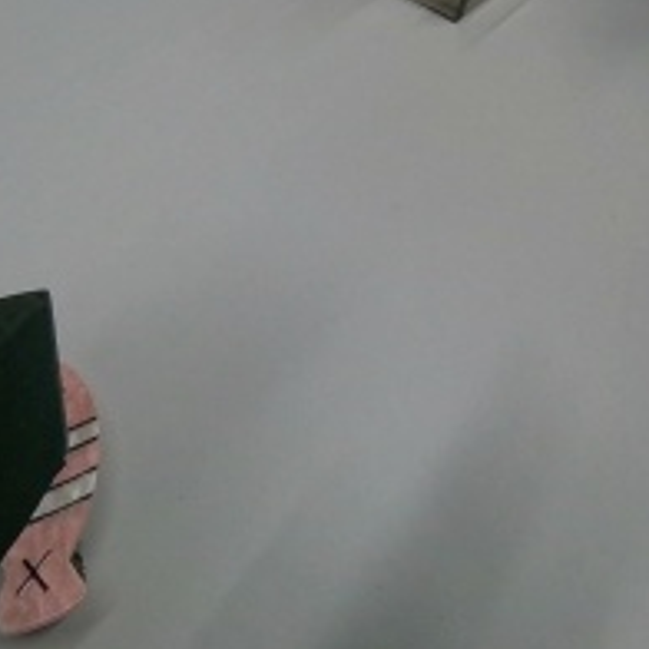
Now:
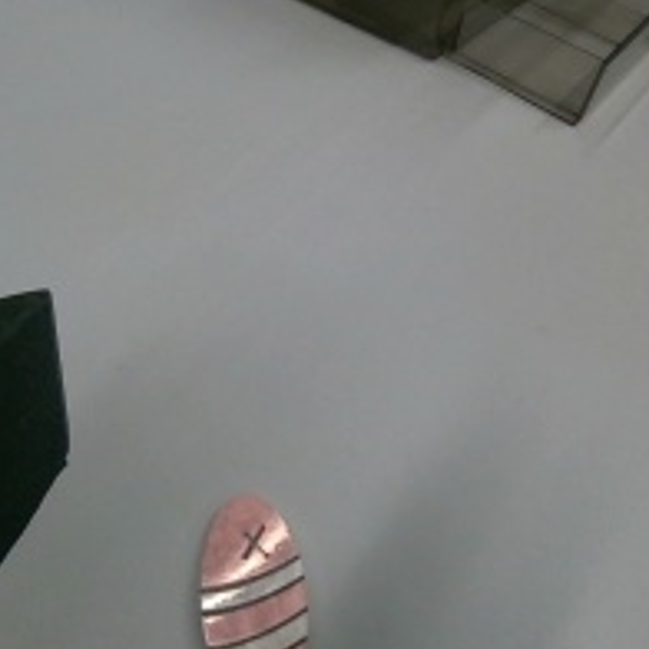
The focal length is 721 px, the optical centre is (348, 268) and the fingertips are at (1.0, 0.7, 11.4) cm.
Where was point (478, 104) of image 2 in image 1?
[358, 2]
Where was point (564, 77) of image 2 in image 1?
out of view
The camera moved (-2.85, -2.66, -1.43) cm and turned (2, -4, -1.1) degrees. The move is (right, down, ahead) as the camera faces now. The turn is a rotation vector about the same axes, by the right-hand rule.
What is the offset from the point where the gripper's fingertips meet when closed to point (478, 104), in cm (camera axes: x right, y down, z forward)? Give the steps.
Same point in image 1: (358, 2)
Lens distortion: small
With the camera's turn undone = (358, 2) rotated by (-2, 4, 1.1) degrees = (413, 30)
Disparity in y = 30 - 104 = -74 px
Pixels from centre = 30 - 268 = -238 px
Depth = (focal length * move down - pixels from centre * move ahead) / disparity = (721 * (-2.66) - (-238) * (-1.43)) / (-74) = (-1917.86 - 340.34) / (-74) = -2258.2 / (-74) = 30.5 cm
Right of the camera = (x - centre x) * depth / focal length = (478 - 348) * 30.5 / 721 = 5.5 cm
Down from the camera = (y - centre y) * depth / focal length = (104 - 268) * 30.5 / 721 = -6.9 cm
From the fingertips = (right, down, depth) - fingertips = (5.5, -6.9, 30.5) - (1.0, 0.7, 11.4) = (4.5, -7.6, 19.1) cm
Between the fingers? no
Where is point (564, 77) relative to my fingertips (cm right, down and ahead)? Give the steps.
Same point in image 1: out of view, so can't triangulate
Depth by eye ~ 29.0 cm
Right of the camera = (x - centre x) * depth / focal length = (564 - 348) * 29.0 / 721 = 8.7 cm
Down from the camera = (y - centre y) * depth / focal length = (77 - 268) * 29.0 / 721 = -7.7 cm
From the fingertips = (right, down, depth) - fingertips = (8.7, -7.7, 29.0) - (1.0, 0.7, 11.4) = (7.7, -8.4, 17.6) cm
Between the fingers? no
